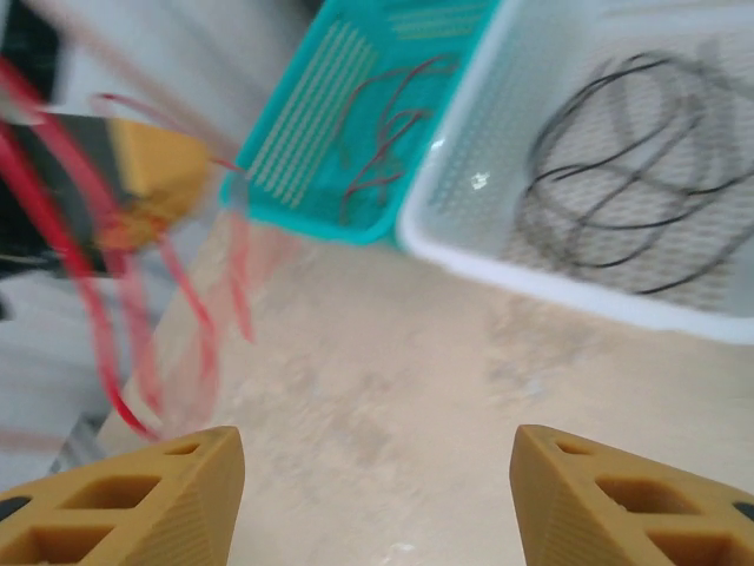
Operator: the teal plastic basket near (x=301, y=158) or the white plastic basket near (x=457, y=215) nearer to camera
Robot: The white plastic basket
